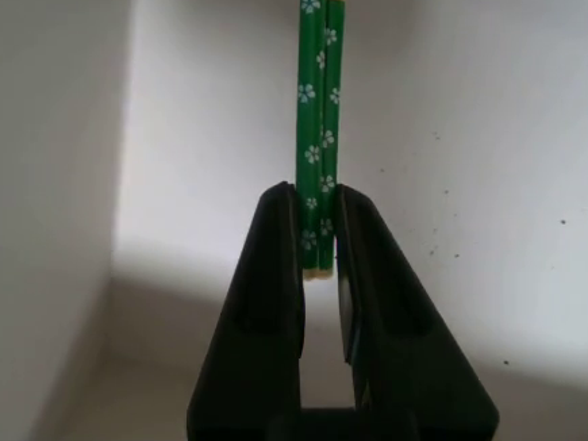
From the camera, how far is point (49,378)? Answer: 19.1 centimeters from the camera.
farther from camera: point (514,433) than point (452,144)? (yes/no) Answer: Yes.
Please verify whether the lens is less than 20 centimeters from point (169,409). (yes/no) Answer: No.
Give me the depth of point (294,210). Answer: Roughly 12.0 centimeters.
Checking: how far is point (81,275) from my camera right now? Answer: Estimated at 19.5 centimeters.
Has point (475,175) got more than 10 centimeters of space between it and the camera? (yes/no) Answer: Yes.
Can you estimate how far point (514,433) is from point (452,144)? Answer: ~19.0 centimeters
